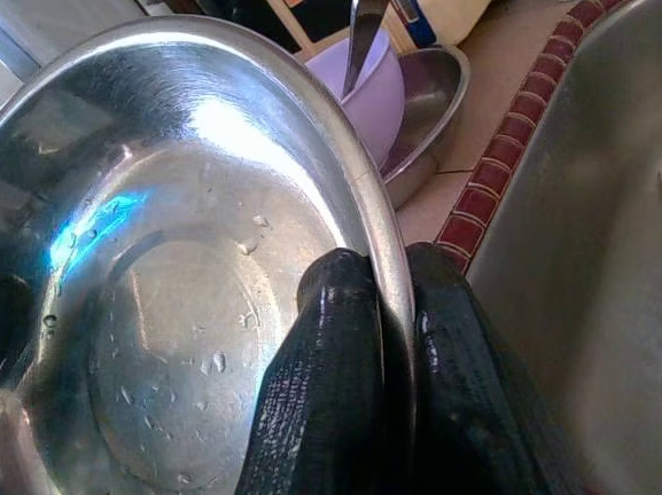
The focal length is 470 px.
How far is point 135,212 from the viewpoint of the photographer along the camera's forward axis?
0.156 metres

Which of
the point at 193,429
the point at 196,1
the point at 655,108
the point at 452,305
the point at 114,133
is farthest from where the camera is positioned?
the point at 196,1

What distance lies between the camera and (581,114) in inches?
11.09

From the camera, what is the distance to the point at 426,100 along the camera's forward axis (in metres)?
0.293

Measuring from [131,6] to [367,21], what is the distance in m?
0.263

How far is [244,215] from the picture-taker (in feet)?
0.435

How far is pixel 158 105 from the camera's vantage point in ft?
0.457

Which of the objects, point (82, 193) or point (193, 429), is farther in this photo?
point (82, 193)

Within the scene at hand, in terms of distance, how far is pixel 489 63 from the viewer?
31.0 cm

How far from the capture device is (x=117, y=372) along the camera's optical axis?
0.482 ft

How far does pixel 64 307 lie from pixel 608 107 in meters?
0.326

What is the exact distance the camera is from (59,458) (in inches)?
5.69

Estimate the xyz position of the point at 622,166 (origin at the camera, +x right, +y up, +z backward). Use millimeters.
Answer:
(204, 57, -314)

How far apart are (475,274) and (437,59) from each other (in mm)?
157

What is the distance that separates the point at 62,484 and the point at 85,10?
0.329 metres

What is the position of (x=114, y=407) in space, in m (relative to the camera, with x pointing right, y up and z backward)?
(-0.067, -0.049, -0.145)

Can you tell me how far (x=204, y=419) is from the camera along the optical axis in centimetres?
12.6

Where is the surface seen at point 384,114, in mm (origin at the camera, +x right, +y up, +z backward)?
(30, 73, -251)

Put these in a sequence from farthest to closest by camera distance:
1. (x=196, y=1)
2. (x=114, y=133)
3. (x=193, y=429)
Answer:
(x=196, y=1), (x=114, y=133), (x=193, y=429)

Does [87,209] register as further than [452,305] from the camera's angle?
Yes

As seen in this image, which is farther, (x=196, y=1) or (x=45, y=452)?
(x=196, y=1)

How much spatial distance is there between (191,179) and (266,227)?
36 millimetres

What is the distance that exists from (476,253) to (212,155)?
0.135m
